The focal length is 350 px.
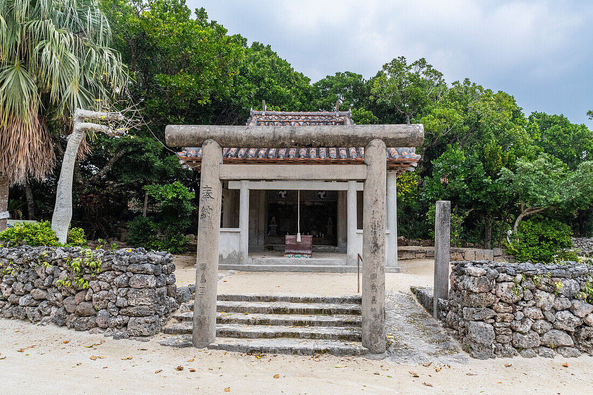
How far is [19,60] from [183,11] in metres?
7.53

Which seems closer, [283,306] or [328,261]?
[283,306]

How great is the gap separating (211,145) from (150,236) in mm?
9168

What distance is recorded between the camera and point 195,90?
12547 millimetres

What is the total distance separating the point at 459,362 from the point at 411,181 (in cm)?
1148

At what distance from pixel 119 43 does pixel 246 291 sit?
11.1 metres

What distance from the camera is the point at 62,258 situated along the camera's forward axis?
17.7 ft

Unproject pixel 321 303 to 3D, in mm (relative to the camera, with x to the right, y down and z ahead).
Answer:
(426, 1805, 5980)

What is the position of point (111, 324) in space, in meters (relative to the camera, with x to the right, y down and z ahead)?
(-2.67, 1.83, 5.08)

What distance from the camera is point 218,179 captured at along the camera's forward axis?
4.93m

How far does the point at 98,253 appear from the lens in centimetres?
525

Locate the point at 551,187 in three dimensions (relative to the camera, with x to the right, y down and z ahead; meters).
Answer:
(8.22, -0.31, 11.33)

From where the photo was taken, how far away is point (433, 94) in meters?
17.9

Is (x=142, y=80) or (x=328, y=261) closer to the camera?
(x=328, y=261)

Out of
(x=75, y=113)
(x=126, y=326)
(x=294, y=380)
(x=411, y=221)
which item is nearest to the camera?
(x=294, y=380)

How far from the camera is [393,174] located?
1001cm

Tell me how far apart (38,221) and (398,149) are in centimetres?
1272

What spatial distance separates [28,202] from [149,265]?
10.4m

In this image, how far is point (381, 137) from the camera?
15.8 ft

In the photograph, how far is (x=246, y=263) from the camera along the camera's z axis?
388 inches

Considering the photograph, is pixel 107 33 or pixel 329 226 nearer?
pixel 107 33

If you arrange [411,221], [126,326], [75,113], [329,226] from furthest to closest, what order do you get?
1. [411,221]
2. [329,226]
3. [75,113]
4. [126,326]

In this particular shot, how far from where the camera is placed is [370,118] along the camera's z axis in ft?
56.6
